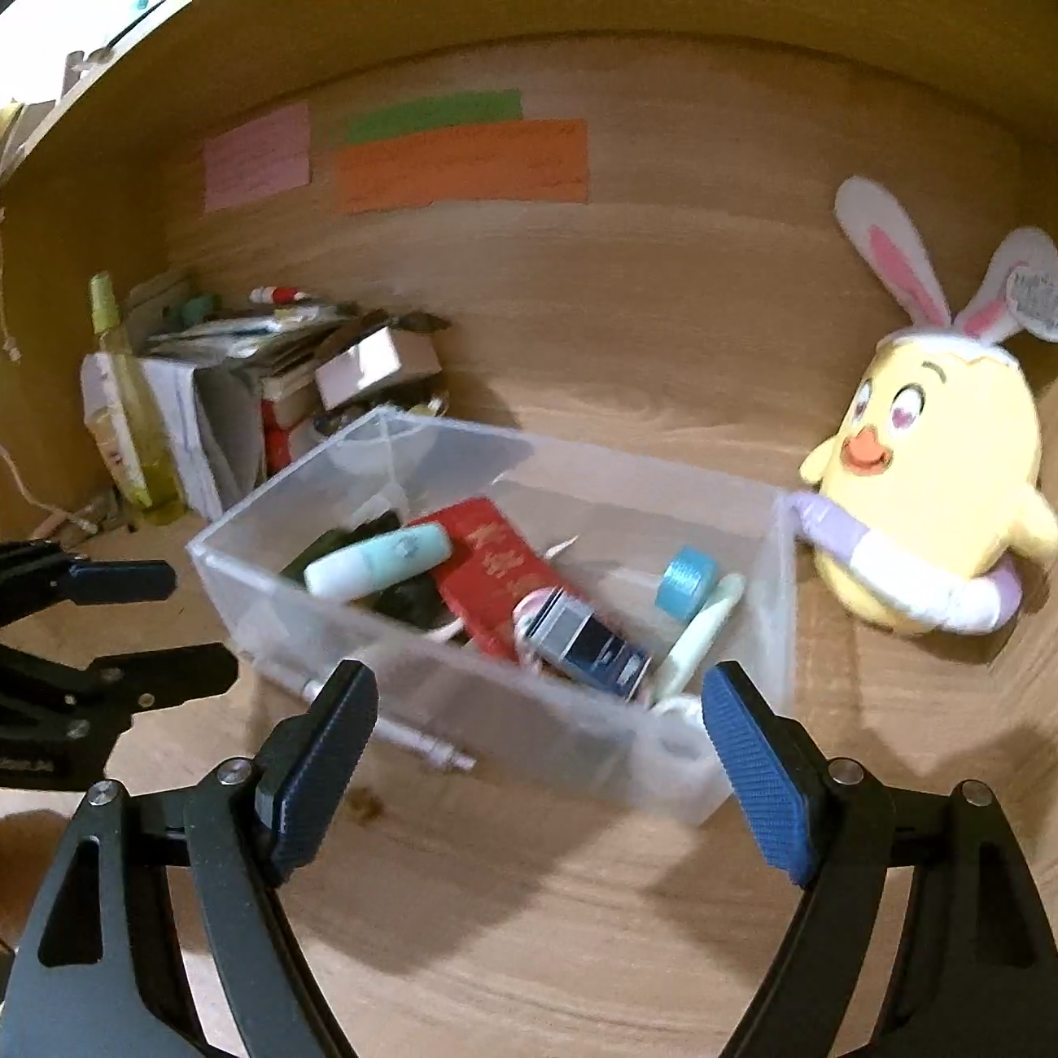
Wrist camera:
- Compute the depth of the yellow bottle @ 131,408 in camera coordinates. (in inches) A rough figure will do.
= 11
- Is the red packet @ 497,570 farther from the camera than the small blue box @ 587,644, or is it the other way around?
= red packet
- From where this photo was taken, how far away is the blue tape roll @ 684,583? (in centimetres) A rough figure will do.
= 25
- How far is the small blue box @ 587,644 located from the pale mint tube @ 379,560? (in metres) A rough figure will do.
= 0.10
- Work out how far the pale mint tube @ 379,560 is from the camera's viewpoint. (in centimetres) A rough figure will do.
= 23
